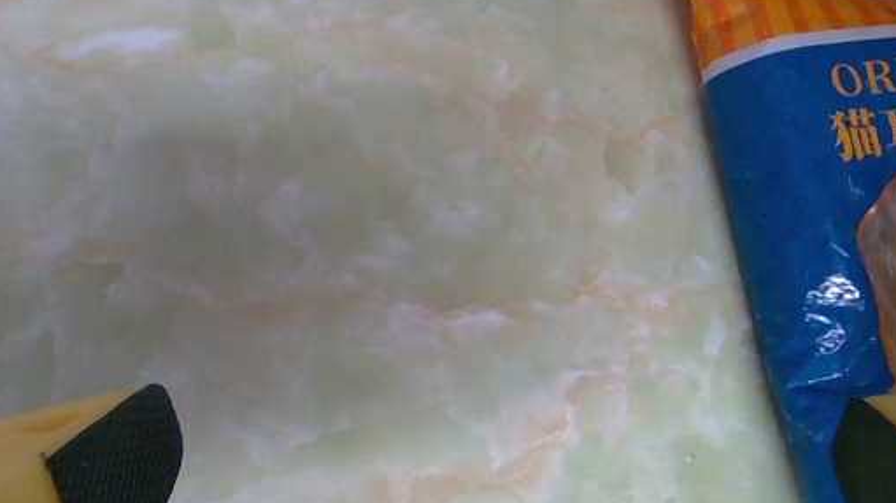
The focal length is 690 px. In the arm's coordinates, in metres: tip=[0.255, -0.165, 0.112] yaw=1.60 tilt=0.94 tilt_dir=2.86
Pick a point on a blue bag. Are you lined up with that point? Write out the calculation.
Blue bag: pixel (895, 223)
Where the gripper would land if lowered vertically: (363, 407)
Error right in the picture ≈ 0.155 m
Error up in the picture ≈ 0.059 m
Picture right, in the arm's axes = (cos(yaw), sin(yaw)) = (cos(1.60), sin(1.60)) = (-0.029, 1.000)
Picture up, in the arm's axes = (-sin(yaw), cos(yaw)) = (-1.000, -0.029)
Move = error right · picture right + error up · picture up = 0.155 · (-0.029, 1.000) + 0.059 · (-1.000, -0.029) = (-0.063, 0.153) m
Goal = tip + move = (0.255, -0.165) + (-0.063, 0.153) = (0.192, -0.012) m
Distance to move = √((-0.063)² + 0.153²) = 0.165 m
Lined up (within 0.02 m)? 0.165 ≥ 0.02, so no
